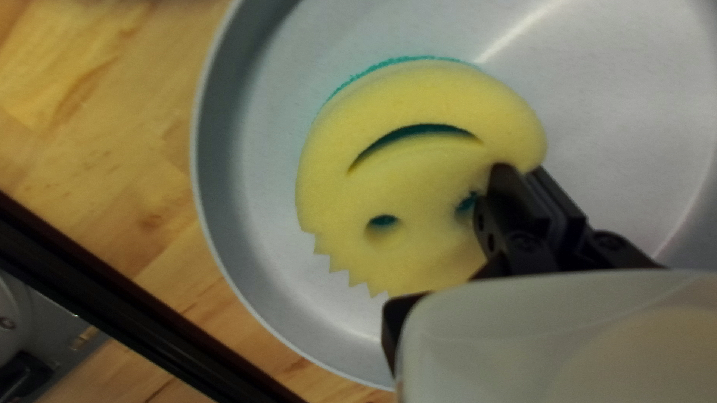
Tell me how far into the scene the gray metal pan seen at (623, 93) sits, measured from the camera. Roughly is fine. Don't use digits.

seven inches

